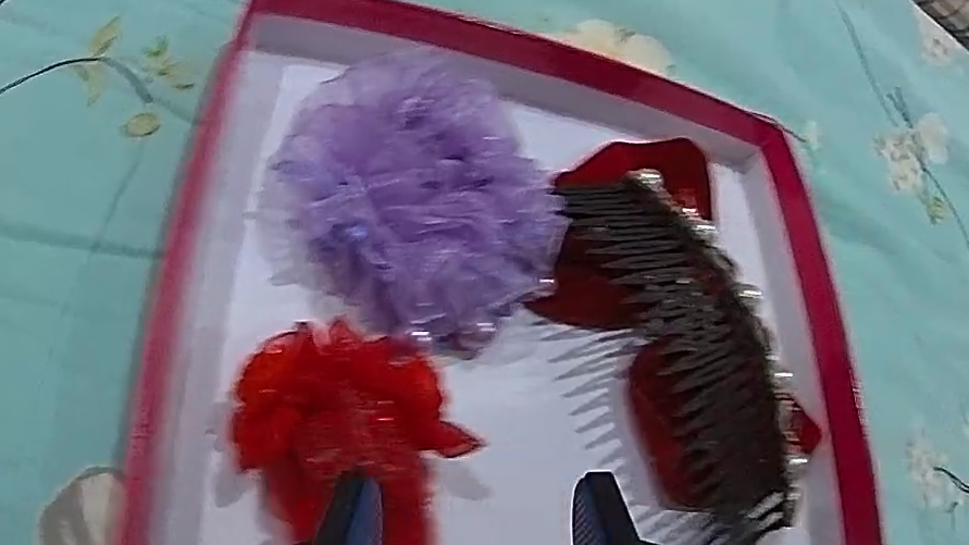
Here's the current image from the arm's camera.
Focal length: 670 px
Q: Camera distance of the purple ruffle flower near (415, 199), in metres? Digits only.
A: 0.173
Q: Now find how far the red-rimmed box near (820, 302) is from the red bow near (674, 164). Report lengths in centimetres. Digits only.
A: 7.4
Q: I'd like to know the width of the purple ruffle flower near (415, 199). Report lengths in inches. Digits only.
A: 3.3
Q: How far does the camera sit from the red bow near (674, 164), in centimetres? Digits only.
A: 22.3
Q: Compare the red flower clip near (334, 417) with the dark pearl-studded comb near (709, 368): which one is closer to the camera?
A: red flower clip
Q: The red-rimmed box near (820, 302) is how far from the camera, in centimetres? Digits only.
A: 22.2
